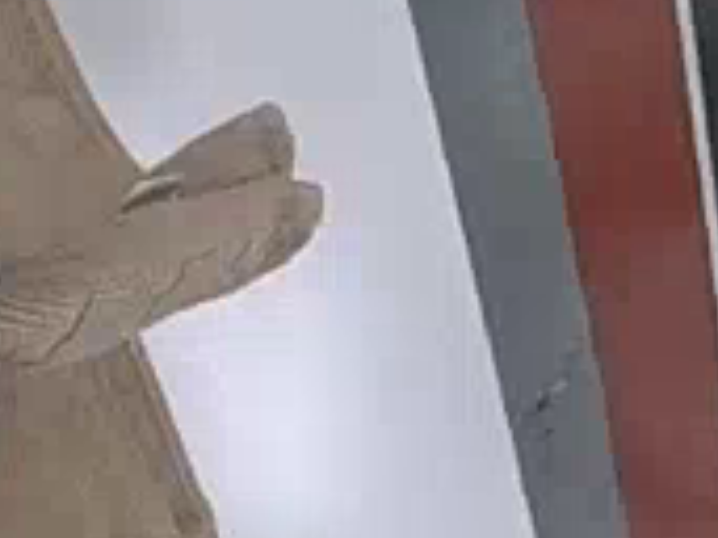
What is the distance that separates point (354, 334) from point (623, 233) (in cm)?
240.4

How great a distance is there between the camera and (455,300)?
561 mm

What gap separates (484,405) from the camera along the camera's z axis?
588 millimetres

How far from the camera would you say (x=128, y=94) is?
381 mm

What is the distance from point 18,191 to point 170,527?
0.16 metres

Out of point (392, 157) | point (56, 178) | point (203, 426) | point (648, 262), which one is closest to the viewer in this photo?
point (56, 178)

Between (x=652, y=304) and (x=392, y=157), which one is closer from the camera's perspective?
(x=392, y=157)

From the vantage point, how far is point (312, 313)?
18.44 inches

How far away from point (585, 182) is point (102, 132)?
234.6 centimetres

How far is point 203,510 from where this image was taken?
1.334ft

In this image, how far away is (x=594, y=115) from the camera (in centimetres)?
261.3

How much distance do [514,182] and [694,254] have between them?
1.03 m

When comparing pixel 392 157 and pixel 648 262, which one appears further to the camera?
pixel 648 262

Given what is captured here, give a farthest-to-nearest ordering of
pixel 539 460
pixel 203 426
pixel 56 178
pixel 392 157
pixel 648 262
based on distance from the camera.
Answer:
1. pixel 648 262
2. pixel 539 460
3. pixel 392 157
4. pixel 203 426
5. pixel 56 178

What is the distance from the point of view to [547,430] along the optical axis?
98.37 inches

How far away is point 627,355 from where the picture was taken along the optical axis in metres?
2.81

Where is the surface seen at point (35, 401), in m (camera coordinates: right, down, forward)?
(-0.123, 0.050, 0.336)

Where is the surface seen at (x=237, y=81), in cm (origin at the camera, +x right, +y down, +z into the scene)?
(-5.7, -8.7, 42.7)

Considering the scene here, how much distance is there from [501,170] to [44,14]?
2.03m

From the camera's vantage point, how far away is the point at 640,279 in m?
2.84

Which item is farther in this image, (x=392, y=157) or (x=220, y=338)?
(x=392, y=157)

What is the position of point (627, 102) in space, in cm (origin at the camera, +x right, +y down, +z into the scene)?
(78.0, -48.2, 274.4)

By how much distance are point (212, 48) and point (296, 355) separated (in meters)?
0.15
